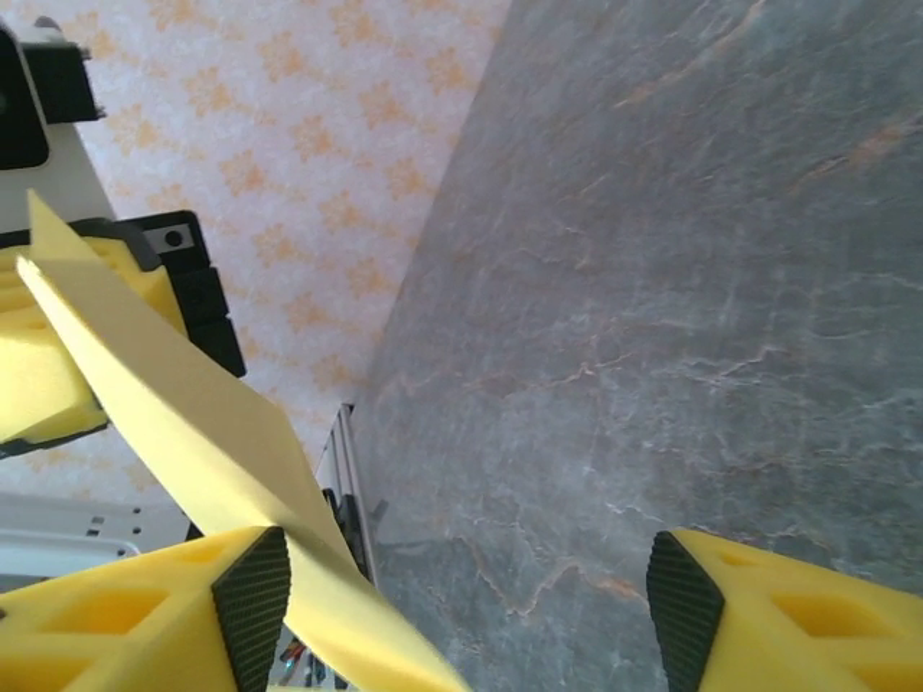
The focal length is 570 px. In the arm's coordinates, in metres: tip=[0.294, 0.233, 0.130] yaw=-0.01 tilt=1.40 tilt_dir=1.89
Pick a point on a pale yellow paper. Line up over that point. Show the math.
Pale yellow paper: at (165, 410)
Going straight down, the gripper lands at: (900, 644)
Error right in the picture ≈ -0.010 m
Error up in the picture ≈ 0.018 m
Picture right, in the arm's axes = (cos(yaw), sin(yaw)) = (cos(-0.01), sin(-0.01)) = (1.000, -0.010)
Picture up, in the arm's axes = (-sin(yaw), cos(yaw)) = (0.010, 1.000)
Move = error right × picture right + error up × picture up = -0.010 × (1.000, -0.010) + 0.018 × (0.010, 1.000) = (-0.010, 0.018) m
Target = tip + move = (0.294, 0.233) + (-0.010, 0.018) = (0.284, 0.251) m
Distance to move = √((-0.010)² + 0.018²) = 0.021 m
Lined up before the move (within 0.02 m)? 0.021 ≥ 0.02, so no
